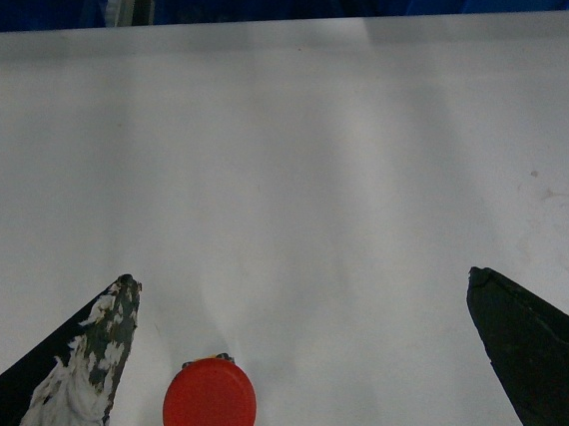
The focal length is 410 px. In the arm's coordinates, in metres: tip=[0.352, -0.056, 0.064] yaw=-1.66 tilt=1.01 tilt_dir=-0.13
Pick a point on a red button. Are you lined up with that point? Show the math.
Red button: at (209, 396)
Going straight down, the gripper lands at: (276, 354)
Offset right in the image ≈ -0.031 m
Offset up in the image ≈ -0.023 m
Image right, in the arm's axes = (cos(yaw), sin(yaw)) = (cos(-1.66), sin(-1.66)) = (-0.089, -0.996)
Image up, in the arm's axes = (-sin(yaw), cos(yaw)) = (0.996, -0.089)
Move = offset right × image right + offset up × image up = -0.031 × (-0.089, -0.996) + (-0.023) × (0.996, -0.089) = (-0.020, 0.033) m
New position = tip + move = (0.352, -0.056) + (-0.020, 0.033) = (0.332, -0.023) m
Distance to move = √((-0.020)² + 0.033²) = 0.039 m
Lined up (within 0.02 m)? 0.039 ≥ 0.02, so no
